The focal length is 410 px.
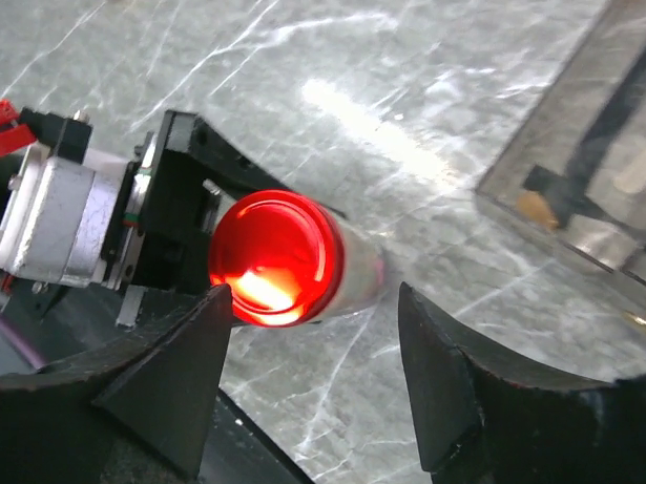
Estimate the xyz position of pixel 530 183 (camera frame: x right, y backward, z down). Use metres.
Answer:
(0.136, -0.267, -0.038)

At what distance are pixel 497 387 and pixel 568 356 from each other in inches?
9.42

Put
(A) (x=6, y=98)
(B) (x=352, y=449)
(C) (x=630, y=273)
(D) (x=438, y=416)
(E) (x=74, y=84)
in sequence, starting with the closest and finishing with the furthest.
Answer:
(D) (x=438, y=416) < (C) (x=630, y=273) < (B) (x=352, y=449) < (E) (x=74, y=84) < (A) (x=6, y=98)

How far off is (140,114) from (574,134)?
351 millimetres

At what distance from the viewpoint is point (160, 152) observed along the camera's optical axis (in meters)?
0.198

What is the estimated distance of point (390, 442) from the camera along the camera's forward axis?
0.954ft

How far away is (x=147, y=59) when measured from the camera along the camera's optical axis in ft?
1.239

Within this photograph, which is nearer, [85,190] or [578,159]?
[85,190]

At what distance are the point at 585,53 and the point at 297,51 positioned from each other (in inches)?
7.95

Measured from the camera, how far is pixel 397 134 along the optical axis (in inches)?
11.75

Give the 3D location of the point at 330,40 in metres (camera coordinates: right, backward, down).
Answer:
(0.006, -0.319, -0.156)

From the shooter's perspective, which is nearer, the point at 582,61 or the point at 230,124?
the point at 582,61

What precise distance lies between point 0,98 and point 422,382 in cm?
53.5

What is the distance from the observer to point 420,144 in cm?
29.3

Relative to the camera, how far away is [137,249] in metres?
0.204

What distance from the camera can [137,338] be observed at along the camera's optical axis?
0.095m

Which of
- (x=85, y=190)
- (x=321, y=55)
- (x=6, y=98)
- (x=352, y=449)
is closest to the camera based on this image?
(x=85, y=190)

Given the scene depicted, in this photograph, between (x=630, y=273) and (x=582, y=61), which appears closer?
(x=630, y=273)

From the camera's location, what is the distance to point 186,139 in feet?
0.649

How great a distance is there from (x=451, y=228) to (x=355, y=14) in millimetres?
178

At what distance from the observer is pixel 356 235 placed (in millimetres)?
231

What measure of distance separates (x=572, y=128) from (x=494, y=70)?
6.4 cm

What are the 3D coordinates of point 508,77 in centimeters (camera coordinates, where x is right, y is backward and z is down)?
(12.5, -27.5, -11.1)
